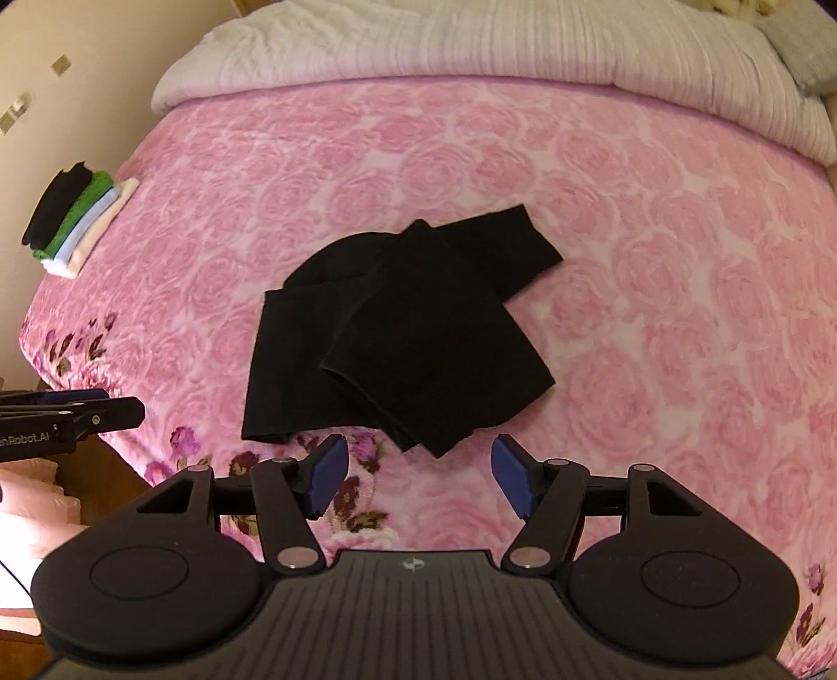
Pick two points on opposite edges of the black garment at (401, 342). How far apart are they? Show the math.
Real size ≈ 23.5 cm
Opposite edges: (396, 442), (407, 228)
Size in the image = √((407 − 396)² + (442 − 228)²) = 214 px
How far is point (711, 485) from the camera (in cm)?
31.3
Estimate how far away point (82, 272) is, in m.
0.719
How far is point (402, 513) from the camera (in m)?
0.378
